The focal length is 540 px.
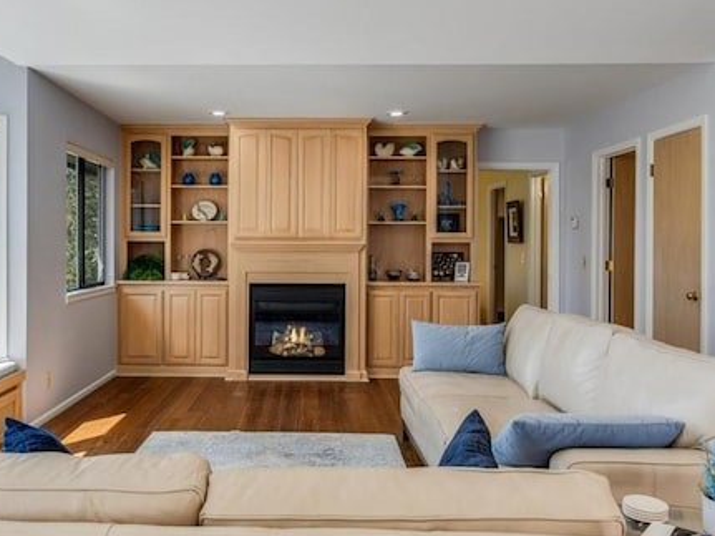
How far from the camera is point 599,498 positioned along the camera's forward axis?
3.54 feet

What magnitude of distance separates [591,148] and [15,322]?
498cm

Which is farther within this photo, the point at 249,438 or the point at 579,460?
the point at 249,438

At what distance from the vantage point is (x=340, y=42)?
3.25 m

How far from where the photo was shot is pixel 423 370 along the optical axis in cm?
342

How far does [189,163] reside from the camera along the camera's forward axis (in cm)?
536

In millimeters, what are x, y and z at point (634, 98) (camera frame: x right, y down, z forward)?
(2174, -1355, 4515)

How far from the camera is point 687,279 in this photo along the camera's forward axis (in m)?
4.06

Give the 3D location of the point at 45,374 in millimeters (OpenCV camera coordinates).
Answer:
(-2222, 757, 3609)

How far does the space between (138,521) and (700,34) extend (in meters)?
3.90

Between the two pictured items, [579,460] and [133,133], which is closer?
[579,460]

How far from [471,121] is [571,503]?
4638mm

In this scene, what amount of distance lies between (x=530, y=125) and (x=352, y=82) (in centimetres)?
247

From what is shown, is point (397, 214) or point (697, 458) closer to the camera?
point (697, 458)

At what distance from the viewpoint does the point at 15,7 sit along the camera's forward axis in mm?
2770

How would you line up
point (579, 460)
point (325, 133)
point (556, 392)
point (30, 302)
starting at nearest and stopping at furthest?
1. point (579, 460)
2. point (556, 392)
3. point (30, 302)
4. point (325, 133)

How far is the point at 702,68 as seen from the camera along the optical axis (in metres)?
3.77

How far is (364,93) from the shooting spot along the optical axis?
4118 millimetres

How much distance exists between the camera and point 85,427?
3.57 meters

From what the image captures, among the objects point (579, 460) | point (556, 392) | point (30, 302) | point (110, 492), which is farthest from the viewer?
point (30, 302)

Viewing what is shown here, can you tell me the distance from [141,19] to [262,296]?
2.71m

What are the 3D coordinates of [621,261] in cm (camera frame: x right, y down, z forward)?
(228, -7, 502)

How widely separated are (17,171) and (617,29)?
3827 mm
